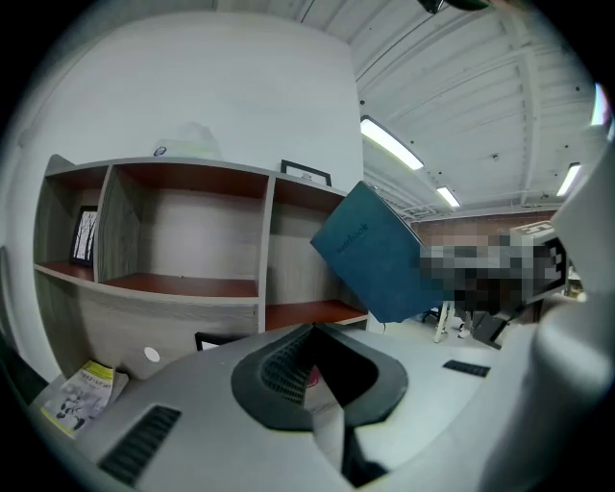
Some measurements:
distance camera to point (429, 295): 0.158 m
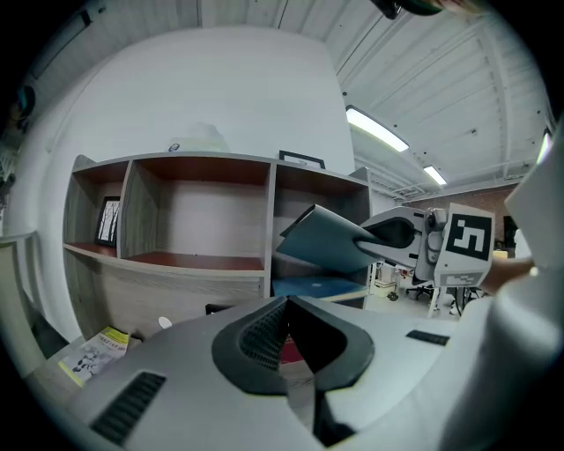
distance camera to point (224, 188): 0.337 m
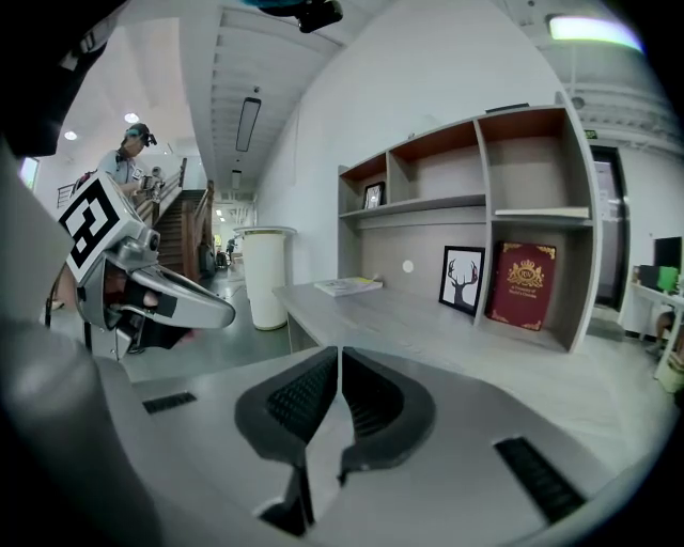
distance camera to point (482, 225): 0.389 m
